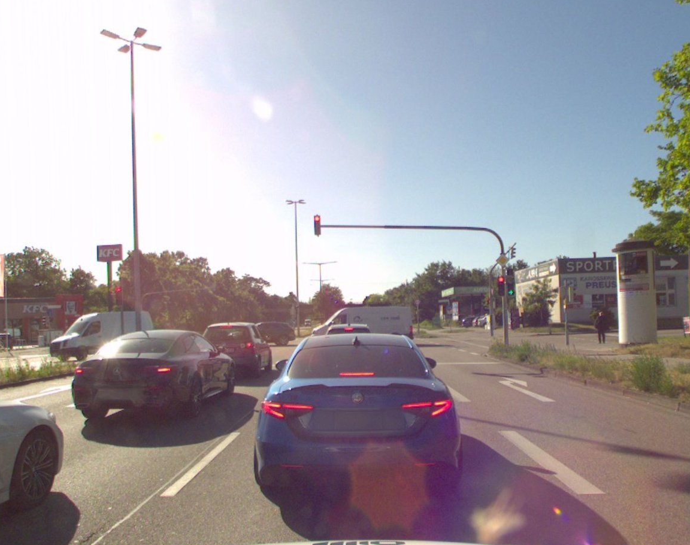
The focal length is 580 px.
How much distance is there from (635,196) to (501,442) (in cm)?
2207

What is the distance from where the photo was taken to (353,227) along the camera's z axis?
25.1 meters

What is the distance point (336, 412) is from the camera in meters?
4.69

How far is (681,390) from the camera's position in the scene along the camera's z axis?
34.1ft

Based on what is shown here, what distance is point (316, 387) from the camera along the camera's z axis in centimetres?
467

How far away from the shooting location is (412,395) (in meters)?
4.63

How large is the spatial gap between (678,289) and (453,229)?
132 feet

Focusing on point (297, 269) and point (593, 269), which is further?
point (297, 269)

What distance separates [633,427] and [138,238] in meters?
23.0

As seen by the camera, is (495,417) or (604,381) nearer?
(495,417)

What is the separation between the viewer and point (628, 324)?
22.3 meters

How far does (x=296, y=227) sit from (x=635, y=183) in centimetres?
4097

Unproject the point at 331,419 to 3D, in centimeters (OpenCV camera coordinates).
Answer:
(-11, 119, 467)

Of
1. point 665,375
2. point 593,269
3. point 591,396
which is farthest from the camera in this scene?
point 593,269

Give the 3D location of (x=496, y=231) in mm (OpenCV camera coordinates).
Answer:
(6445, -1665, 24925)

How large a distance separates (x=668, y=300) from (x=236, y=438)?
56909mm

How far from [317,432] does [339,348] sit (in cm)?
78

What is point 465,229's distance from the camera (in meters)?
25.0

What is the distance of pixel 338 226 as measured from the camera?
82.4 ft

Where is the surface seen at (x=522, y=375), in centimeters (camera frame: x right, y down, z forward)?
(492, 285, 1589)

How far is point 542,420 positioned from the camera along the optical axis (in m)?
8.68

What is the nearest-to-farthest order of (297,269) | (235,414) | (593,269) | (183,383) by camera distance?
(183,383) → (235,414) → (593,269) → (297,269)

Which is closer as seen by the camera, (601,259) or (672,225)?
(672,225)
